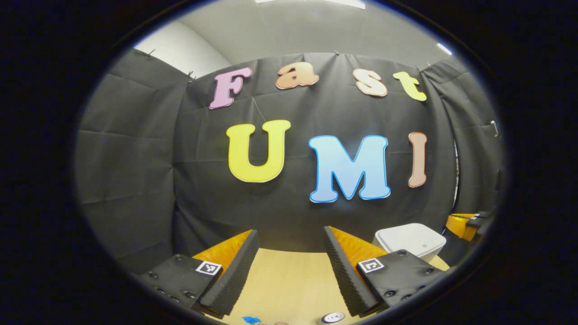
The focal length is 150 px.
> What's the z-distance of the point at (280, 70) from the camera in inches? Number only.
26.9
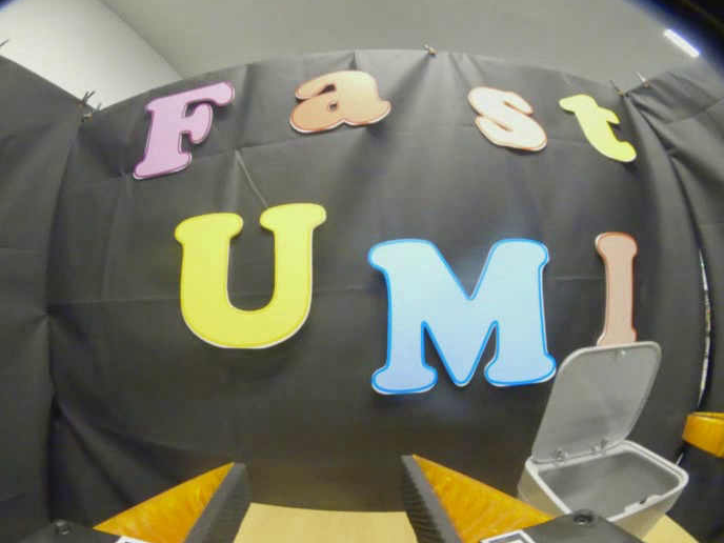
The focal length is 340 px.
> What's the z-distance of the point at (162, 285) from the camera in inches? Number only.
25.8
